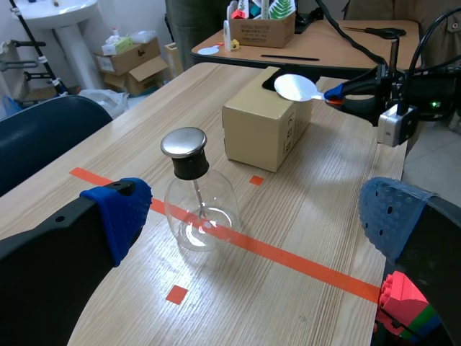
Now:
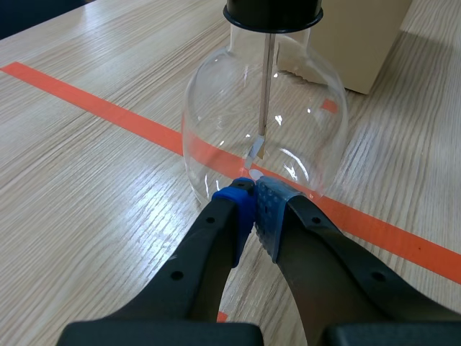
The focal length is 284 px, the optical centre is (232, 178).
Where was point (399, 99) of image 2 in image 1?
[294, 173]
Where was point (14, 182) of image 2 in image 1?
hidden
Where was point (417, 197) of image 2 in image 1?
[288, 230]
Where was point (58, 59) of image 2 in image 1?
[101, 162]
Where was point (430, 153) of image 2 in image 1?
[302, 206]
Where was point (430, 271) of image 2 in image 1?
[283, 265]
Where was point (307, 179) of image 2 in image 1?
[231, 225]
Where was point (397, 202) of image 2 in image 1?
[277, 233]
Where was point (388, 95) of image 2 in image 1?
[289, 171]
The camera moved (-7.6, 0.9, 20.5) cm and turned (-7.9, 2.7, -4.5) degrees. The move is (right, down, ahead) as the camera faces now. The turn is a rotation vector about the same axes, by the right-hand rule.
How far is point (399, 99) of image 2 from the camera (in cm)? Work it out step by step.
Same point in image 1: (294, 173)
Lens distortion: small
Corrected for the turn = (294, 173) rotated by (7.9, -2.7, 4.5) degrees = (282, 138)
Shift in x = 282 - 399 = -117 px
Pixels from centre = 282 - 232 = 50 px
Depth = (focal length · move right - pixels from centre · move ahead) / shift = (284 · (-7.6) - 50 · 20.5) / (-117) = (-2158.4 - 1025) / (-117) = -3183.4 / (-117) = 27.2 cm
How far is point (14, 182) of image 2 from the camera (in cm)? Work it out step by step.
Same point in image 1: hidden, so can't triangulate
Depth by eye ≈ 20.4 cm
